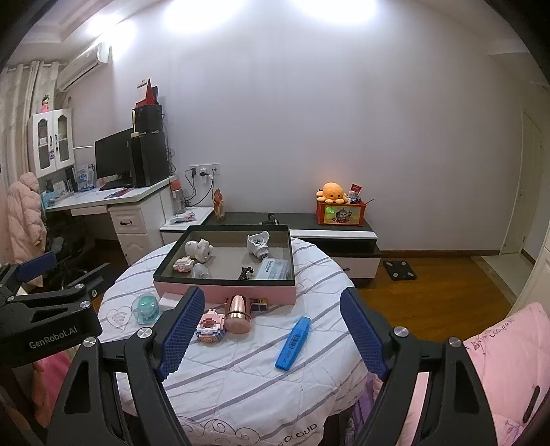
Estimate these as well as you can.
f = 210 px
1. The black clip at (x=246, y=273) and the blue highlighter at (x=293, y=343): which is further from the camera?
the black clip
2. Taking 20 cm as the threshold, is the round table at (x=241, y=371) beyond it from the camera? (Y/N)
Y
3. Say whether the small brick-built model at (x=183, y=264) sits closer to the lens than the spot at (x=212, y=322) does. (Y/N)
N
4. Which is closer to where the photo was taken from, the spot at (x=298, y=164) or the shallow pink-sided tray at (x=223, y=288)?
the shallow pink-sided tray at (x=223, y=288)
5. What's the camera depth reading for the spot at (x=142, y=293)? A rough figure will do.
roughly 39 cm
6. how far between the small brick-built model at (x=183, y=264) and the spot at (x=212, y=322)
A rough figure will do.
roughly 18 cm
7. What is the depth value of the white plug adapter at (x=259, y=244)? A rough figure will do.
roughly 52 cm
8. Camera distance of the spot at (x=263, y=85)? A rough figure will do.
roughly 121 cm
